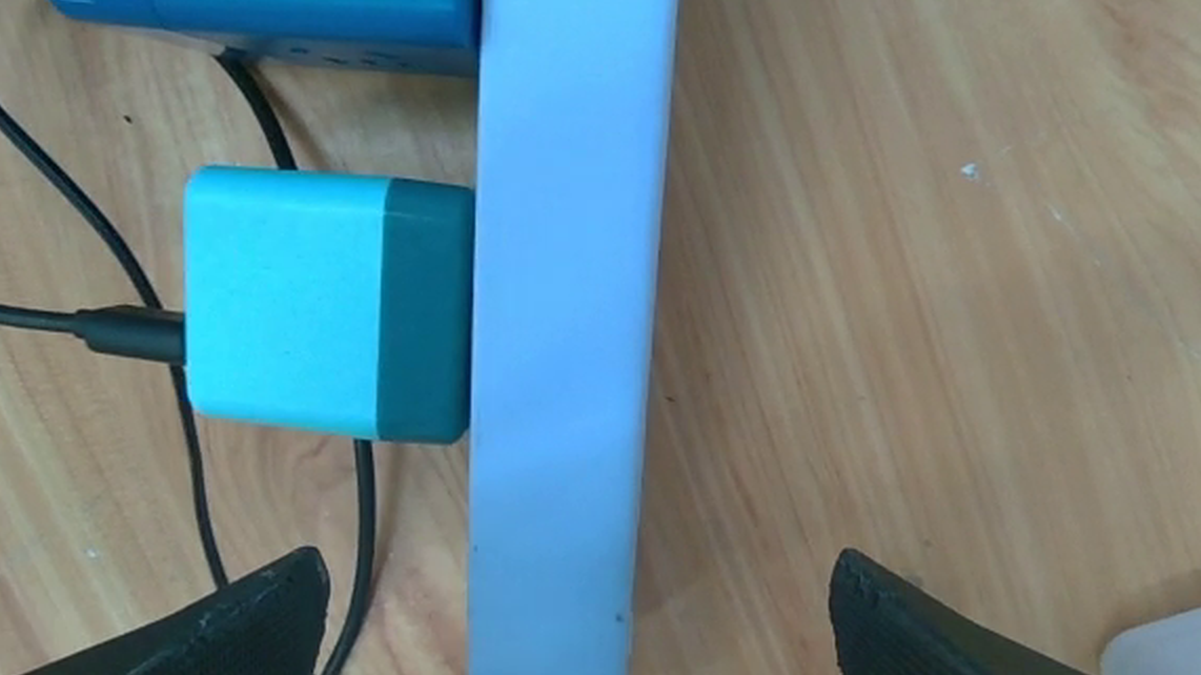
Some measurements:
Judging by the image, how wide do you think the teal adapter near (327, 253) is in m?
Answer:
0.044m
What's the z-distance of the teal adapter near (327, 253) from the camera in m?
Answer:
0.136m
